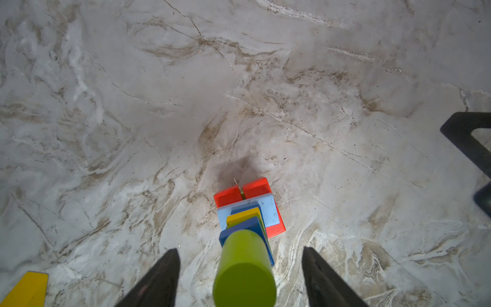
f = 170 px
Depth reading at the lime cylinder at x=244, y=276? (Unit: inches) Digits only.
Answer:
3
